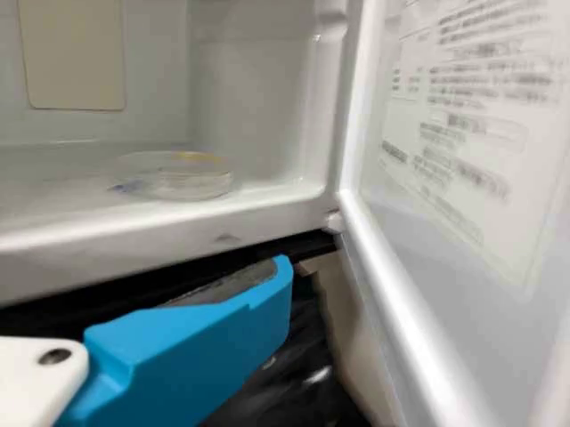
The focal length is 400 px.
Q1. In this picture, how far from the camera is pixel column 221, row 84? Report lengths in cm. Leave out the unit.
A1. 43.2

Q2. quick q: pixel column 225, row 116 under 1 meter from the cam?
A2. yep

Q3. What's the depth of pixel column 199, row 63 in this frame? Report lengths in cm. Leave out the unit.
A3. 46.3

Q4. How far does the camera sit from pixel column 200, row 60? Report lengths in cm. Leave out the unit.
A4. 45.9

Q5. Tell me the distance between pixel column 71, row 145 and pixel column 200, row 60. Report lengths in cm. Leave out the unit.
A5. 17.4

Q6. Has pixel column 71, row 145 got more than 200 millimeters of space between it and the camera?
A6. yep

